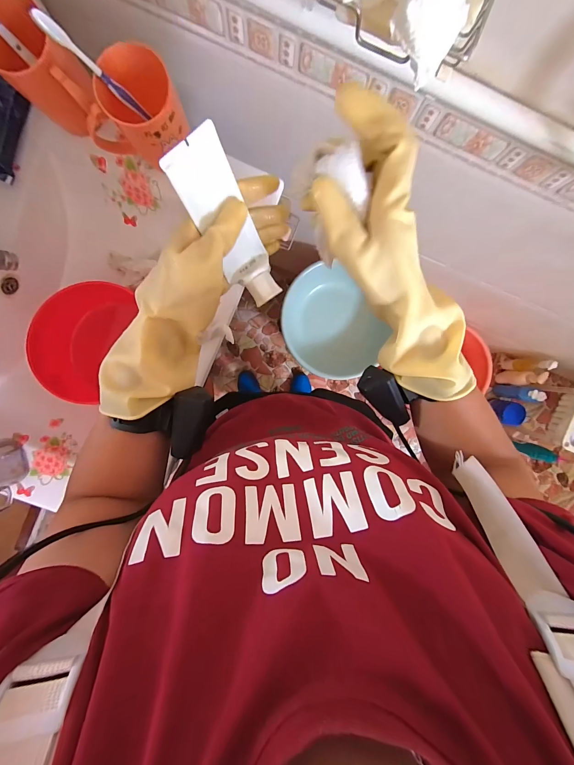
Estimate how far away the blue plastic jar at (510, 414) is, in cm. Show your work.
Edges: (493, 410), (526, 410)
Actual size: about 12.8 cm
Size in the image = 526 - 493 = 33 px
Focal length: about 310 px
Distance = focal length * actual size / size in the image = 310 * 12.8 / 33 = 120.2 cm
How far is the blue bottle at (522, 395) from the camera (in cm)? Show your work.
Edges: (491, 391), (547, 396)
Actual size: about 21.4 cm
Size in the image = sqrt((547 - 491)^2 + (396 - 391)^2) = 56 px
Distance = focal length * actual size / size in the image = 310 * 21.4 / 56 = 118.5 cm
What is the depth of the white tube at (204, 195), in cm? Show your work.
Edges: (190, 133), (261, 306)
Actual size: about 17.5 cm
Size in the image = sqrt((261 - 190)^2 + (306 - 133)^2) = 187 px
Distance = focal length * actual size / size in the image = 310 * 17.5 / 187 = 29.0 cm
